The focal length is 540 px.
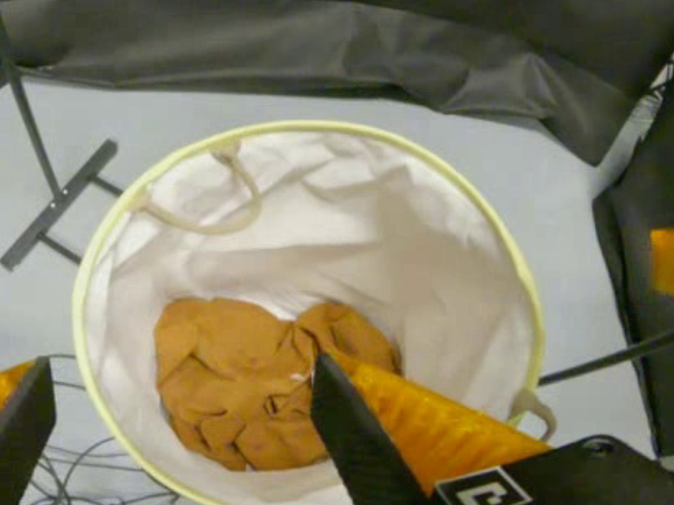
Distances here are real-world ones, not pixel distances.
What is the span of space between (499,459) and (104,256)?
0.331 meters

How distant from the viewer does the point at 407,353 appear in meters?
0.618

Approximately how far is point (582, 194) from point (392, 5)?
552 millimetres

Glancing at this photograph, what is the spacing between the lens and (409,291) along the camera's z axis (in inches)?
22.43

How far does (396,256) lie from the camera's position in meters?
0.536

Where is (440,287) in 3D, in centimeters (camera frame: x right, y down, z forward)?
(10.1, 4.2, 51.3)

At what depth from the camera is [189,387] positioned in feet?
1.844

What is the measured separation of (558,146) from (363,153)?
726mm

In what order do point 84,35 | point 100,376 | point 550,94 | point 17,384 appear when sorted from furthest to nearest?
point 550,94
point 84,35
point 100,376
point 17,384

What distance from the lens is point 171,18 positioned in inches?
28.93

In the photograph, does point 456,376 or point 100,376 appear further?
point 456,376

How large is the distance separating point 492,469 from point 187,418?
1.761 feet

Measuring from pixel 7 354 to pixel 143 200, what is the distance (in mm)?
455

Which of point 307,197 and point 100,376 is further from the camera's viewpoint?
point 307,197

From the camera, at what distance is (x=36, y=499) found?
52.8cm

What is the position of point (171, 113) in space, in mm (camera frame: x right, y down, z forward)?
(-277, -263, 834)

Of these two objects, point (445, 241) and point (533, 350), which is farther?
point (445, 241)

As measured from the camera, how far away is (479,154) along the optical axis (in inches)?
37.51

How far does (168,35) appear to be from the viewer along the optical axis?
2.470 feet

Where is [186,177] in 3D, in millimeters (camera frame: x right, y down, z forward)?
(-122, -67, 413)

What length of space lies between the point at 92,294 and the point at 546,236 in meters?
0.796

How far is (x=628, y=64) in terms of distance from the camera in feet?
2.791

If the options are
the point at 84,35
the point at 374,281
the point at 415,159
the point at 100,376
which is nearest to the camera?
the point at 100,376
